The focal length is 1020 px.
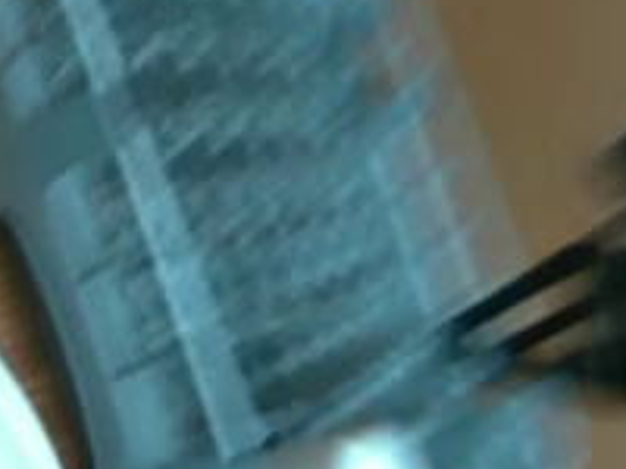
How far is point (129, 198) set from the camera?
19.40 inches

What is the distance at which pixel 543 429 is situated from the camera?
2.845 feet

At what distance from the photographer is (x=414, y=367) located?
85.0cm

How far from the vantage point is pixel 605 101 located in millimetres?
1045

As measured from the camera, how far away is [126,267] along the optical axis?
498 millimetres

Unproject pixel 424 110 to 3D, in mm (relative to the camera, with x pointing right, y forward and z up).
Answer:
(89, 927, 104)

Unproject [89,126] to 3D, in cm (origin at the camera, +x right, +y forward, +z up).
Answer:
(-10.9, 49.2, 5.3)

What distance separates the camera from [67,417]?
51.8 centimetres

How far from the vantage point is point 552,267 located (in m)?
0.481

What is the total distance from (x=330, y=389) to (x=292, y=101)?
222 millimetres

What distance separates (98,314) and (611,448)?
71.8 cm

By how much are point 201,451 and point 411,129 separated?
48.8 centimetres

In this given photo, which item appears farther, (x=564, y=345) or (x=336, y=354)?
(x=336, y=354)

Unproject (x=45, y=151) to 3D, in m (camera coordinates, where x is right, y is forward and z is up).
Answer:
(-0.134, 0.502, 0.042)

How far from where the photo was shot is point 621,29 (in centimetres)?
103.3

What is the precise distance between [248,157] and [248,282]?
9.5 centimetres

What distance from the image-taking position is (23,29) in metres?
0.498

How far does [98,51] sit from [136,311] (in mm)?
126

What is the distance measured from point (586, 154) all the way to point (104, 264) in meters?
0.665
